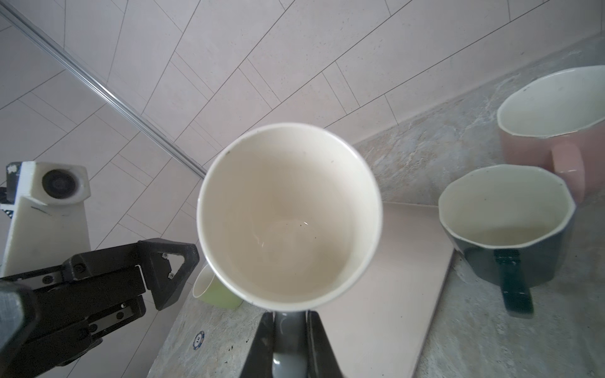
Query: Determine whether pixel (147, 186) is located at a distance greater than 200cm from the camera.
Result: nope
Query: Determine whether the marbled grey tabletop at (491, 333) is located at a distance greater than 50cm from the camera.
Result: nope
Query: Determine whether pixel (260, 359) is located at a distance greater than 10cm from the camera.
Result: nope
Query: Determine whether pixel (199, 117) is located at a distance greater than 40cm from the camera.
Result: yep
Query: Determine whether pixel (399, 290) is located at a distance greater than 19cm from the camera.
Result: yep
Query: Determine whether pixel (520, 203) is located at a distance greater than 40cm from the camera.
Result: nope
